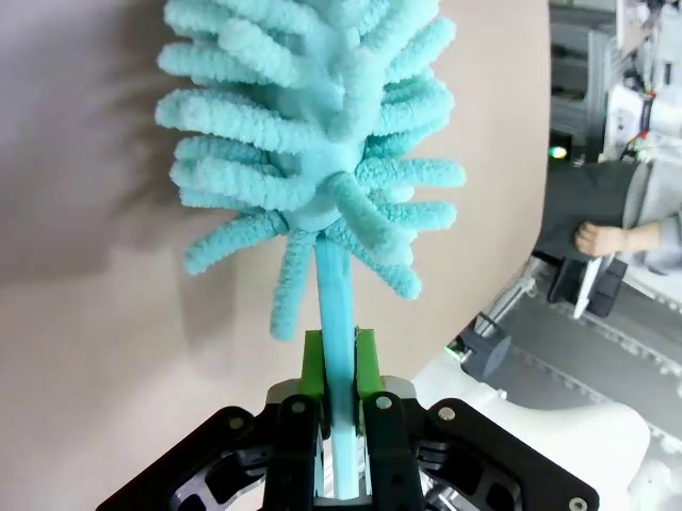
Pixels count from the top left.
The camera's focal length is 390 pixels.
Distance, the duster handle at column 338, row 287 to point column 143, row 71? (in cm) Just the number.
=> 10.0
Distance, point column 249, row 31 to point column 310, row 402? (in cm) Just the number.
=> 9.7
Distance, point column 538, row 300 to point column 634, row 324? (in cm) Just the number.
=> 92.0
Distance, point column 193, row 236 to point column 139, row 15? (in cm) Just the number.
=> 9.0
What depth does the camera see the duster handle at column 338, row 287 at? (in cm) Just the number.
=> 11.4
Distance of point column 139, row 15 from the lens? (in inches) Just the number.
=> 3.9
